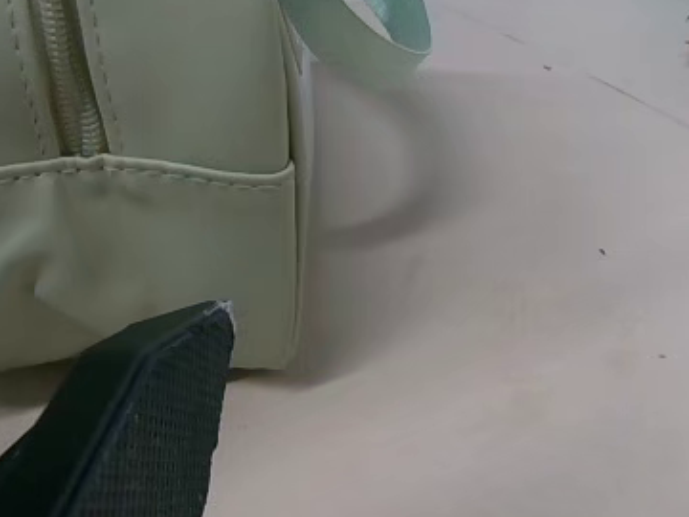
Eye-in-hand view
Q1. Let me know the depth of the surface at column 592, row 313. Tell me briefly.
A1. The surface at column 592, row 313 sits 9.4 inches from the camera.

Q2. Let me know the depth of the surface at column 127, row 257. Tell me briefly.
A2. The surface at column 127, row 257 sits 7.0 inches from the camera.

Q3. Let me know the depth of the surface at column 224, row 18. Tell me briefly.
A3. The surface at column 224, row 18 sits 5.7 inches from the camera.

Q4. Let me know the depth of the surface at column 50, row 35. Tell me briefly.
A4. The surface at column 50, row 35 sits 5.8 inches from the camera.

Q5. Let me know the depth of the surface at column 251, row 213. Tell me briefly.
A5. The surface at column 251, row 213 sits 6.6 inches from the camera.

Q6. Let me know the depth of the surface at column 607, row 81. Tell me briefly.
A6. The surface at column 607, row 81 sits 14.8 inches from the camera.

